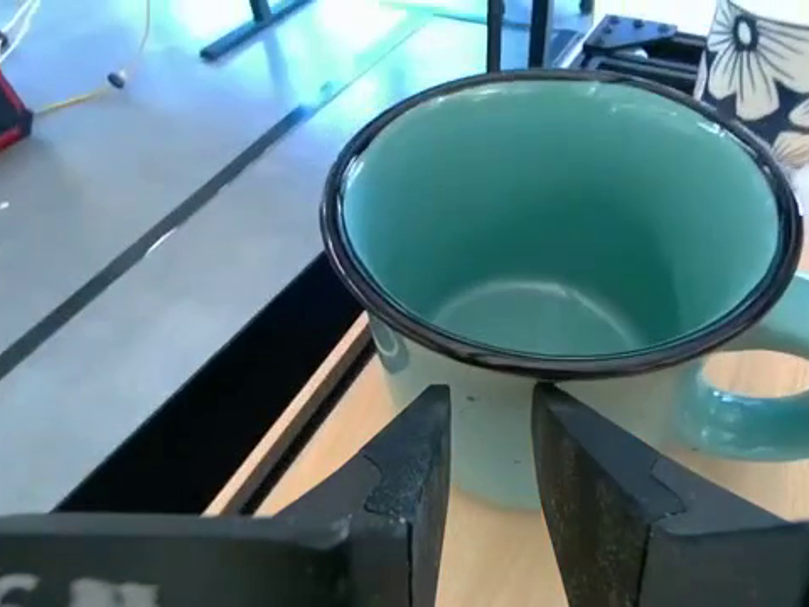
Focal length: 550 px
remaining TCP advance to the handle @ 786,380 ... 9 cm.
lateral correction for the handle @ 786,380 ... Right.
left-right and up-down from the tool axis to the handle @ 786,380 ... 12 cm to the right and 4 cm down.
